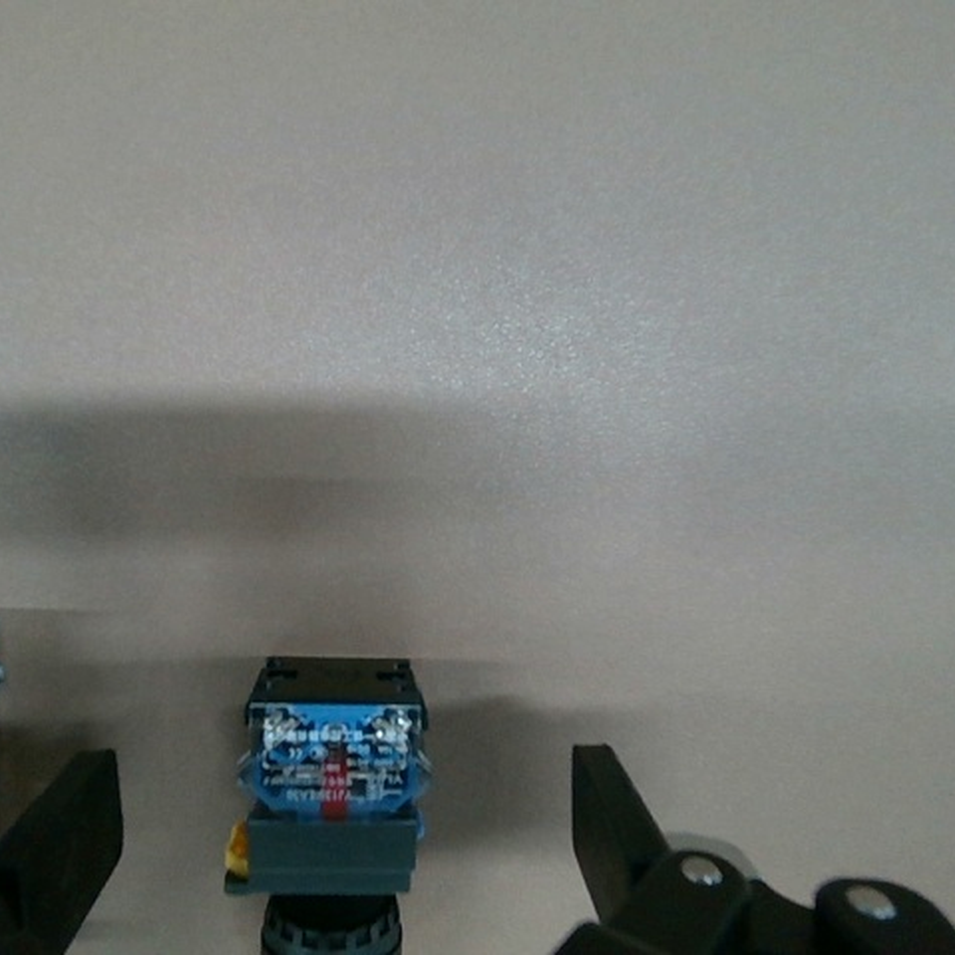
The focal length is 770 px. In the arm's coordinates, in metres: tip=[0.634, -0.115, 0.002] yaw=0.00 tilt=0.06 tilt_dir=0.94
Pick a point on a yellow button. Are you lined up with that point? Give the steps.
Yellow button: at (237, 852)
Going straight down, the gripper lands at: (346, 760)
Error right in the image ~ -0.022 m
Error up in the image ~ -0.013 m
Image right, in the arm's axes = (cos(yaw), sin(yaw)) = (cos(0.00), sin(0.00)) = (1.000, 0.000)
Image up, in the arm's axes = (-sin(yaw), cos(yaw)) = (0.000, 1.000)
Move = error right * image right + error up * image up = -0.022 * (1.000, 0.000) + (-0.013) * (0.000, 1.000) = (-0.022, -0.013) m
Goal = tip + move = (0.634, -0.115) + (-0.022, -0.013) = (0.612, -0.128) m
Length of the move = sqrt((-0.022)**2 + (-0.013)**2) = 0.026 m
Lined up (within 0.02 m)? 0.026 >= 0.02, so no
